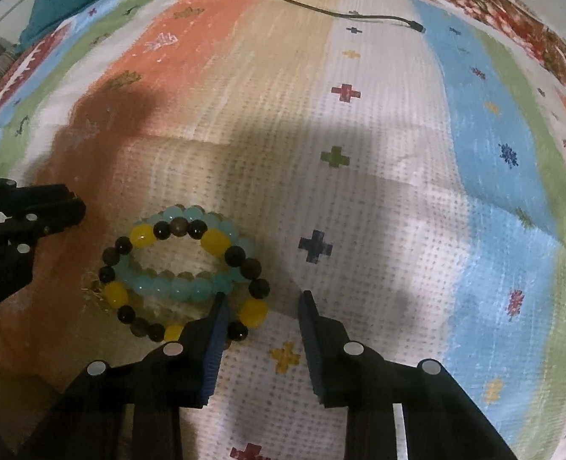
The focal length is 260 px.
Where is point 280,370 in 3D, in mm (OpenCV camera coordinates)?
(-1, 65, 108)

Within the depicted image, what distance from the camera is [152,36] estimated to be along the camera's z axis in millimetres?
198

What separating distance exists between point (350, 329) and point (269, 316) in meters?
0.039

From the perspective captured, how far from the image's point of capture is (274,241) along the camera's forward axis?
0.128 meters

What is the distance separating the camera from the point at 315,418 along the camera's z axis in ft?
0.325

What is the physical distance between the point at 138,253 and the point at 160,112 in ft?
0.337

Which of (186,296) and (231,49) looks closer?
(186,296)

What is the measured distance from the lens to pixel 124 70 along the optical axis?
178mm

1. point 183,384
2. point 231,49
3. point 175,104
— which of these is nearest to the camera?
point 183,384

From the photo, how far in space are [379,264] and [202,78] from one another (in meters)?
0.178

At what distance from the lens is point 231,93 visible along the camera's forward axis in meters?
0.162

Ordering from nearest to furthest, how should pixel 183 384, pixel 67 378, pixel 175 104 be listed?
pixel 183 384 < pixel 67 378 < pixel 175 104

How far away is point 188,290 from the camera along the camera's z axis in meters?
0.118

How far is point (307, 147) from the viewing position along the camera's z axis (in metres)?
0.144

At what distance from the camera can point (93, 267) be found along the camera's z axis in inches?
4.82

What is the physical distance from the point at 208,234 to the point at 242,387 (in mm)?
75

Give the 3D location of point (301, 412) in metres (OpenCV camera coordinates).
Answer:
(0.010, 0.085, 0.100)

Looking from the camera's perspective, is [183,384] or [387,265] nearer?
[183,384]

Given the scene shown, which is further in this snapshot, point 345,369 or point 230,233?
point 230,233

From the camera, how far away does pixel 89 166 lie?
0.143 meters

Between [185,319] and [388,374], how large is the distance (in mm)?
95

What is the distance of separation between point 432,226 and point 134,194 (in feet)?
0.565

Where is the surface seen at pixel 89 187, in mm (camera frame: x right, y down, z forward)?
(-130, -30, 139)
